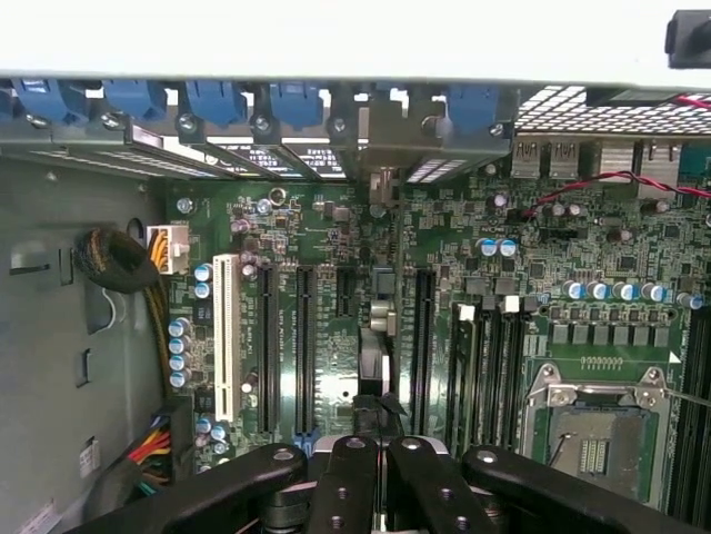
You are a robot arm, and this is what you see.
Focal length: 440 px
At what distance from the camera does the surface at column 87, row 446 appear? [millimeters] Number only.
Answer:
181
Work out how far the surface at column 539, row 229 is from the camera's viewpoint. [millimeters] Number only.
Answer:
220
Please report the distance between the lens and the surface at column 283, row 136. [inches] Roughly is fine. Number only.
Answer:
5
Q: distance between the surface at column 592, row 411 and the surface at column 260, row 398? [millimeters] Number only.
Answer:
178
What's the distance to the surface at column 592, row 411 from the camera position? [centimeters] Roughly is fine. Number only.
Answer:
23
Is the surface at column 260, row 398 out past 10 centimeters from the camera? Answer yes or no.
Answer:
Yes.
